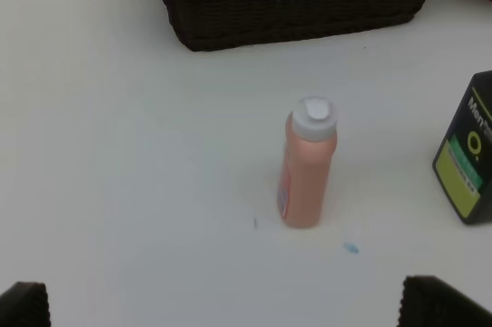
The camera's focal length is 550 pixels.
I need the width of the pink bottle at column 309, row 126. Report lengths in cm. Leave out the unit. 3.1
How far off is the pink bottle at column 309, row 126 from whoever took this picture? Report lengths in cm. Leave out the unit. 34.2
